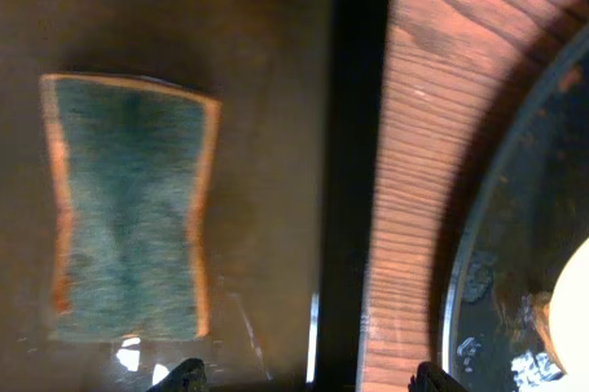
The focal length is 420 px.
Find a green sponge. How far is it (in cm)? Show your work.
Position in the image: (126, 207)
Edge pixels: (118, 340), (132, 79)
Size in the image = √((132 − 118)² + (340 − 79)²) = 261 px
Actual size ≈ 9.0 cm
Depth = focal length × actual size / size in the image = 420 × 9.0 / 261 = 14.5 cm
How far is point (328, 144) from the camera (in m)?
0.18
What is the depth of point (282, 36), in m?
0.17
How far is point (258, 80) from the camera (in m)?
0.17
